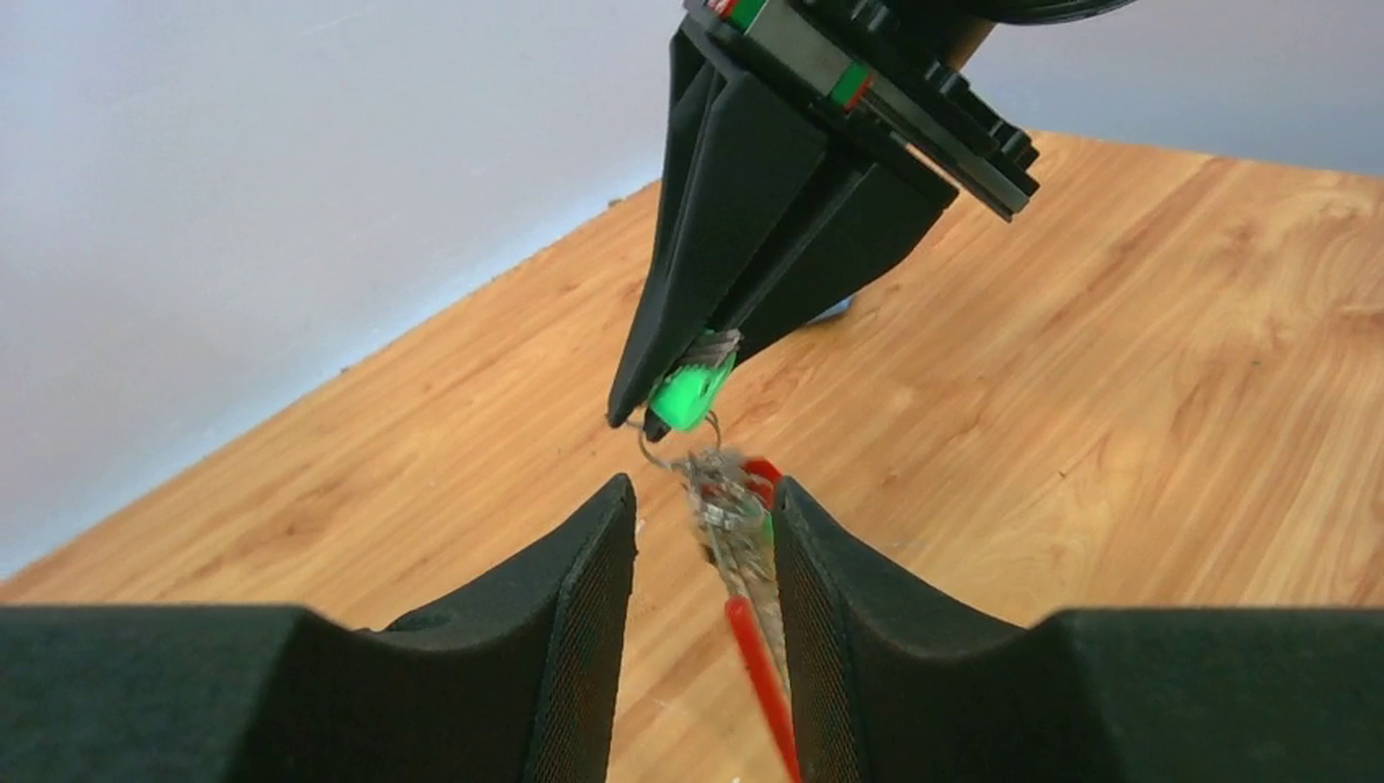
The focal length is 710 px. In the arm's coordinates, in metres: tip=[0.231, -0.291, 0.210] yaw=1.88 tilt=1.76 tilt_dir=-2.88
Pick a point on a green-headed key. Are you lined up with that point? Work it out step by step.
Green-headed key: pixel (694, 393)
Spot straight below the gripper: below the picture
Error right in the picture ≈ 0.001 m
Error up in the picture ≈ 0.017 m
Picture right, in the arm's axes = (cos(yaw), sin(yaw)) = (cos(1.88), sin(1.88)) = (-0.304, 0.953)
Picture up, in the arm's axes = (-sin(yaw), cos(yaw)) = (-0.953, -0.304)
Move = error right × picture right + error up × picture up = 0.001 × (-0.304, 0.953) + 0.017 × (-0.953, -0.304) = (-0.017, -0.004) m
New position = tip + move = (0.231, -0.291) + (-0.017, -0.004) = (0.214, -0.295) m
Length of the move = √((-0.017)² + (-0.004)²) = 0.017 m
Lined up (within 0.02 m)? 0.017 < 0.02, so yes
